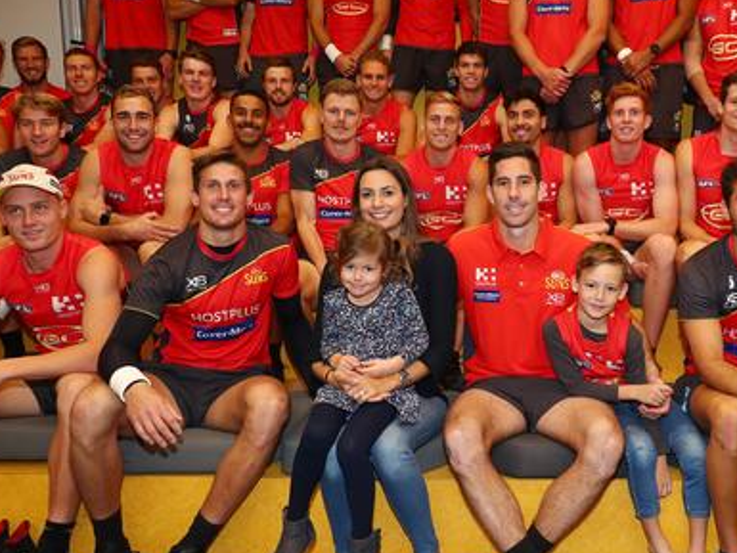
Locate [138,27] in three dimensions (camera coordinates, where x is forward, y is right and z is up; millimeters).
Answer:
(5799, -1560, 1697)

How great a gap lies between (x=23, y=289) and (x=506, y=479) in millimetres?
1704

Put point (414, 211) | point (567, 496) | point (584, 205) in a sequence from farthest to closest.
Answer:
point (584, 205), point (414, 211), point (567, 496)

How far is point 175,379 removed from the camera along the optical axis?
9.47 ft

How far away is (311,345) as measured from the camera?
2.87m

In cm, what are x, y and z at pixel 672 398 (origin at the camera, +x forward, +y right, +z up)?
(275, 100, -40)

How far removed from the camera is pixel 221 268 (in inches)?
112

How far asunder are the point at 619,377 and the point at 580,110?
95.3 inches

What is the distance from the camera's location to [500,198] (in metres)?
2.81

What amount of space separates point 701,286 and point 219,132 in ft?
9.12

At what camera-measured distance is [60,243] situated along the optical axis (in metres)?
2.92

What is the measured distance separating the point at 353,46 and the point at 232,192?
2963mm

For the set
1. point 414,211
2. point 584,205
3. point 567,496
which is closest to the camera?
point 567,496

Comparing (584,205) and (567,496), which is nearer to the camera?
(567,496)

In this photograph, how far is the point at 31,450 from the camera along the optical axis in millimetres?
2875

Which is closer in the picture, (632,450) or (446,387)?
(632,450)

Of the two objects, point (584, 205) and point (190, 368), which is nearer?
point (190, 368)

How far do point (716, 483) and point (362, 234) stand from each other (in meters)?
1.28

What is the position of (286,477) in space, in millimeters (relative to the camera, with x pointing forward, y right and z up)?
(2804, -264, -651)

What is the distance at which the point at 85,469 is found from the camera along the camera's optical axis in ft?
8.50

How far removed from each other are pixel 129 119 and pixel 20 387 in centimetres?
137

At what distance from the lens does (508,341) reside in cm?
284

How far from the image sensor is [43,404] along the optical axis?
2943mm
